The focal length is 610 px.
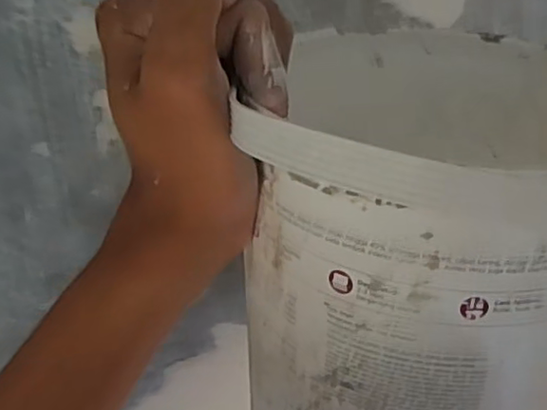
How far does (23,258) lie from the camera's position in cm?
34.1

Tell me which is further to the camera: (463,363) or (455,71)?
(455,71)

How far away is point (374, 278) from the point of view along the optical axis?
0.21 m

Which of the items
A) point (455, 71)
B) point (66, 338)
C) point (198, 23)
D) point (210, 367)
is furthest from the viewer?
point (210, 367)

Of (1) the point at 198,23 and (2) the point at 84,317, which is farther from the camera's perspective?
(2) the point at 84,317

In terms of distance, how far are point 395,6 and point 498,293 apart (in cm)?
27.0

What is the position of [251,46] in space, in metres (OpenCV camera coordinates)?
(-0.006, -0.054, 0.217)

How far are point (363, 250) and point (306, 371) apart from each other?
7.0 cm

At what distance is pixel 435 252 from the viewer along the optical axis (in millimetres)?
194

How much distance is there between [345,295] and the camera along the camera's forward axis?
0.713 ft

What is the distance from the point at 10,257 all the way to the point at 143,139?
6.47 inches

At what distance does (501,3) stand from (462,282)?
13.38 inches

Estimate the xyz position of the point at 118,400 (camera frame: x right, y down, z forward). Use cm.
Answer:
(-5.6, 7.3, 23.1)

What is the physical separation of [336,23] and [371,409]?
250mm

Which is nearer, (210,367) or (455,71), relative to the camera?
(455,71)

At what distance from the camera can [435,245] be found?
193 millimetres

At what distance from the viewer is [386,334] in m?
0.22

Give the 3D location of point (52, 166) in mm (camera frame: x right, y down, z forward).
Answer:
(-111, -18, 333)

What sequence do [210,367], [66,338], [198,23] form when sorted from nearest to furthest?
[198,23], [66,338], [210,367]

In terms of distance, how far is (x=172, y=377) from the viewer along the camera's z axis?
406mm

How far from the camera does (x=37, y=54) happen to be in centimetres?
31.3

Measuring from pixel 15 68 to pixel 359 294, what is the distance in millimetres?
202

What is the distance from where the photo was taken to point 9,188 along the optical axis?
1.070 ft
